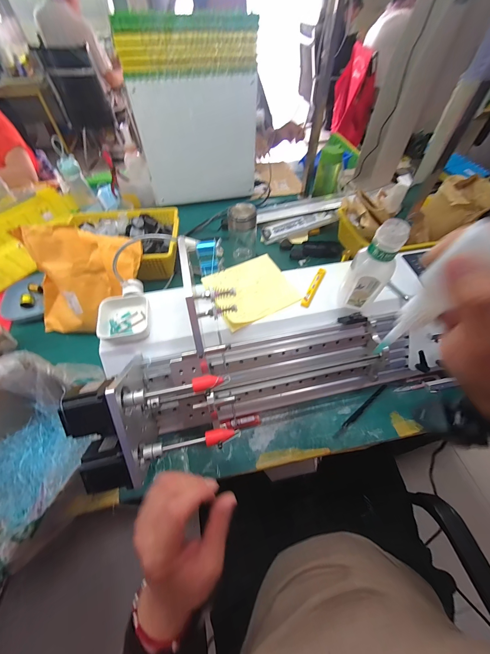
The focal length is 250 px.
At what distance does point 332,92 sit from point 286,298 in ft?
8.351

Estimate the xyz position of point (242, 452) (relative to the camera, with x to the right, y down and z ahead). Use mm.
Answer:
(-5, 225, 456)

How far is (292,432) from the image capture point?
474mm

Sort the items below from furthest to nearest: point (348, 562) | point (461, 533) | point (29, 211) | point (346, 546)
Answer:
point (29, 211) → point (461, 533) → point (346, 546) → point (348, 562)

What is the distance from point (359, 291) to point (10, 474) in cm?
63.2

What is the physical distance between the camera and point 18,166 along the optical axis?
104.3 cm

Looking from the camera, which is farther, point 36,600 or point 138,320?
point 36,600

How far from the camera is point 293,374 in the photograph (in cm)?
45.0

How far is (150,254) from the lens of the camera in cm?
64.6

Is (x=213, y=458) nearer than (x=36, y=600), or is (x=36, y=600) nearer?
(x=213, y=458)

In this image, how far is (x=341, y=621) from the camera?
29.1cm

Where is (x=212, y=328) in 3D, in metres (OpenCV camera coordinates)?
(-0.054, 0.002, 0.430)

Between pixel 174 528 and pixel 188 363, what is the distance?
219 mm

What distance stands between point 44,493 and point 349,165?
4.328 ft

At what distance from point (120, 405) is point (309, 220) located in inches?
28.64

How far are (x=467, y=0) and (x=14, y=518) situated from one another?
1242 millimetres

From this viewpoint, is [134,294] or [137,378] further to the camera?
[134,294]

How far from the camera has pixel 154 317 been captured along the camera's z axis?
452 mm

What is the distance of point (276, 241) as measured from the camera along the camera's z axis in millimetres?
790

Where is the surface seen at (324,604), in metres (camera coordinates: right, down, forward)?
(0.100, 0.347, 0.317)

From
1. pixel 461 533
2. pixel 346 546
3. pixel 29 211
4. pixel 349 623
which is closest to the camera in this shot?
pixel 349 623

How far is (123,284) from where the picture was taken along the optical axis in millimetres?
482

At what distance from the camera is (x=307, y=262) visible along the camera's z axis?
2.460 ft
